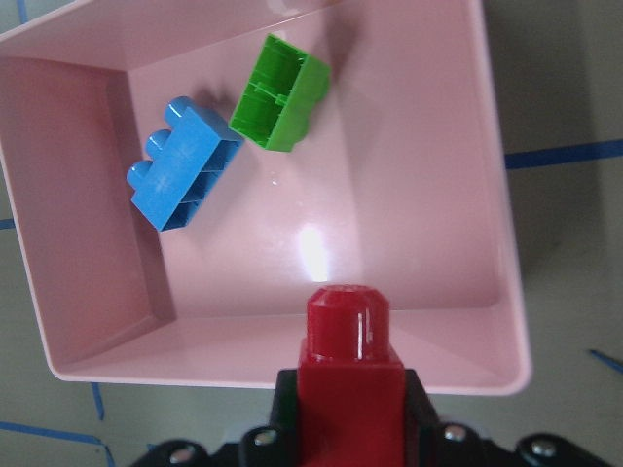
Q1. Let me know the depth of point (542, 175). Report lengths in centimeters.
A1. Depth: 28.5 centimeters.

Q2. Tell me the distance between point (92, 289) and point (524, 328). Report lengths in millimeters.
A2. ~318 millimeters

